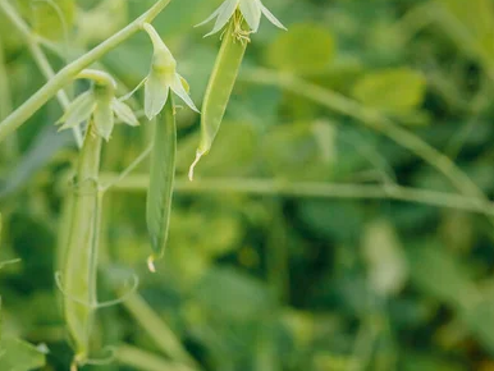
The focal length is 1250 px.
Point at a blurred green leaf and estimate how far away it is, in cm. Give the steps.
Pixel: (390, 90)
Edges: (352, 90), (424, 90)
Size in pixels = 424 - 352 = 72 px
Physical size ≈ 3.0 cm
Distance from the camera = focal length * physical size / size in pixels = 1250 * 3.0 / 72 = 52.1 cm
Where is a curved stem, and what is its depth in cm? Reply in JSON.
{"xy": [51, 85], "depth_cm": 26.8}
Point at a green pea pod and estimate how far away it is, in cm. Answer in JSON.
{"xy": [81, 248], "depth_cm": 29.5}
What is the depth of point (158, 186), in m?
0.273
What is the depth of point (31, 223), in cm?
43.9
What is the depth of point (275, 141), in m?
0.520
